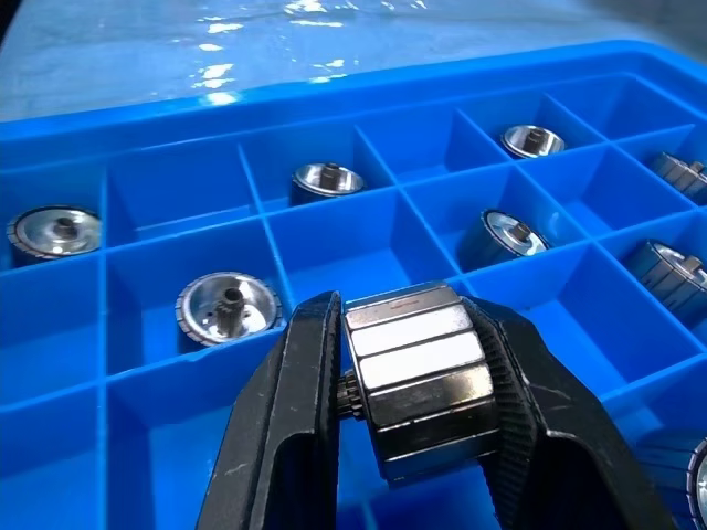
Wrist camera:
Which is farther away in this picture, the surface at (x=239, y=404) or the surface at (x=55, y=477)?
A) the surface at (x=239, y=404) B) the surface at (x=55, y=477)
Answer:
B
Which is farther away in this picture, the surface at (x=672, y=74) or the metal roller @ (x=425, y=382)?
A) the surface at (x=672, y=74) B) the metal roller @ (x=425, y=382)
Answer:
A
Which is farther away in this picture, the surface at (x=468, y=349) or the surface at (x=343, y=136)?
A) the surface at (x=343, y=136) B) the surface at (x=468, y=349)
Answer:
A
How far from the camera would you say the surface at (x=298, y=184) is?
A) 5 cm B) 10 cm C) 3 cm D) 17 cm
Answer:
D
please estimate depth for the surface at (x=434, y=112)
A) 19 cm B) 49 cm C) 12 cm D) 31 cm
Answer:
A
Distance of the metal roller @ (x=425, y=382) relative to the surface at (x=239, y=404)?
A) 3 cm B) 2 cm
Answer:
A
